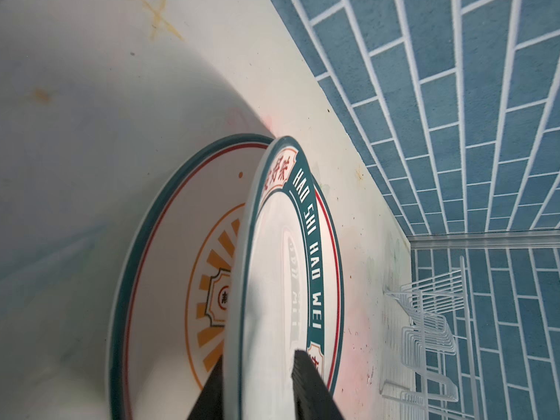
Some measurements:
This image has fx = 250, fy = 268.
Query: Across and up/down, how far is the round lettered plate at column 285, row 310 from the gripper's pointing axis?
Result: It's 17 millimetres right and 35 millimetres down in the gripper's frame.
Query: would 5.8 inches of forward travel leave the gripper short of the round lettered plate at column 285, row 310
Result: No
